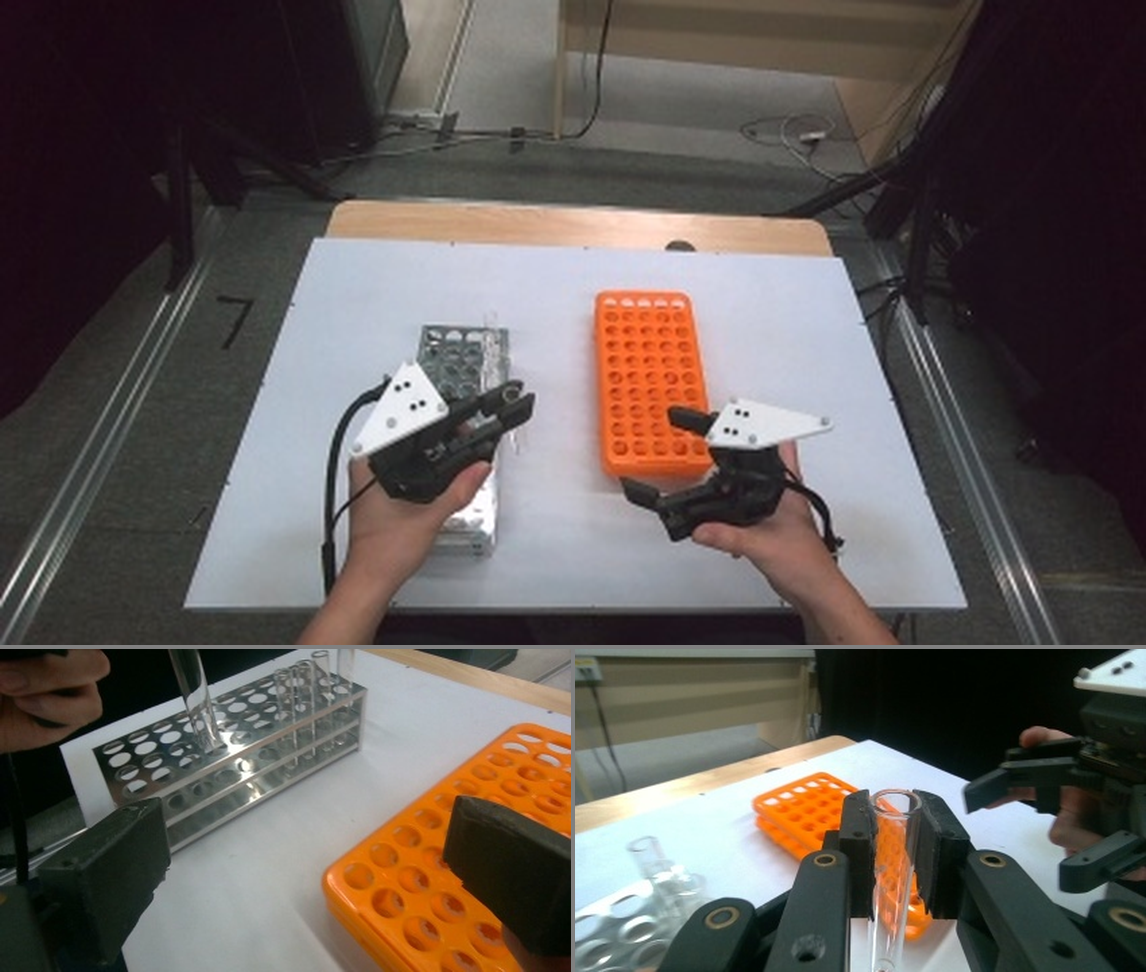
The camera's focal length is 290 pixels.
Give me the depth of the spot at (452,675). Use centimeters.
46.2
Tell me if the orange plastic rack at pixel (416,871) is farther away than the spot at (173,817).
No.
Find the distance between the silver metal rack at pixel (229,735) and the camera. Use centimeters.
25.3
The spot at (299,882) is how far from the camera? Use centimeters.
23.3
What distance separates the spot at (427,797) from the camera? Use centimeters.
21.2
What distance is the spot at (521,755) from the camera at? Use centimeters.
23.0
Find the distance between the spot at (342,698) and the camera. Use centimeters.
27.4
